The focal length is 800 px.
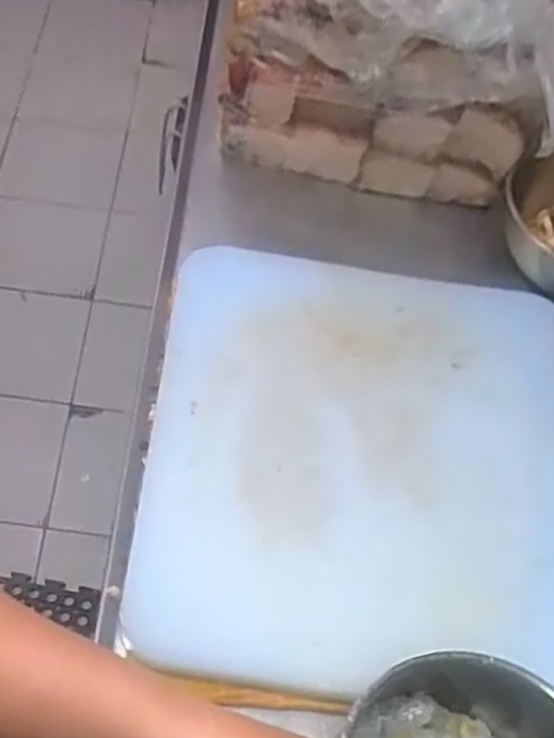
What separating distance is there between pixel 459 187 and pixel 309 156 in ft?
0.49

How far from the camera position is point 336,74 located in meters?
0.79

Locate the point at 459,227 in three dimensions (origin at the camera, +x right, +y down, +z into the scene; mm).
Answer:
(176, -129, 898)

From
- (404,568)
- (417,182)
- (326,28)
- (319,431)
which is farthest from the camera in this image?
(417,182)

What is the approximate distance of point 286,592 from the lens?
557 mm

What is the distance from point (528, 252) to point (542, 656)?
0.37m

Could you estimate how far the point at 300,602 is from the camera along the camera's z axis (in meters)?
0.55

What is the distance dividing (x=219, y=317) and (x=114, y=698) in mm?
418

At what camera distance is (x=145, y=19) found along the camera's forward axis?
8.245 feet

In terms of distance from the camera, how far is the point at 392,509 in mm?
606

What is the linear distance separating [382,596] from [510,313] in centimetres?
31.0

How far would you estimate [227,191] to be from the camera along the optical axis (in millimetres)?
878

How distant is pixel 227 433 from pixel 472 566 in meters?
0.20

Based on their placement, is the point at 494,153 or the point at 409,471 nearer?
the point at 409,471

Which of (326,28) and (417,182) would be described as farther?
(417,182)

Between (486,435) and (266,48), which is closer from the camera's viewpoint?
(486,435)

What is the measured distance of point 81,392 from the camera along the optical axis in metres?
1.71

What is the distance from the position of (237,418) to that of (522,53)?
38.3cm

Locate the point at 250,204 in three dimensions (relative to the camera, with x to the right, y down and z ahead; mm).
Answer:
(-33, -159, 886)

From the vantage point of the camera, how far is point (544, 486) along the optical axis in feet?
2.11

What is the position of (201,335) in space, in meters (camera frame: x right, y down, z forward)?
(-0.064, -0.023, 0.673)

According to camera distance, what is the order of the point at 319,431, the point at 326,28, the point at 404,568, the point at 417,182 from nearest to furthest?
the point at 404,568 → the point at 319,431 → the point at 326,28 → the point at 417,182

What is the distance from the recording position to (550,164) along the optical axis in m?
0.87
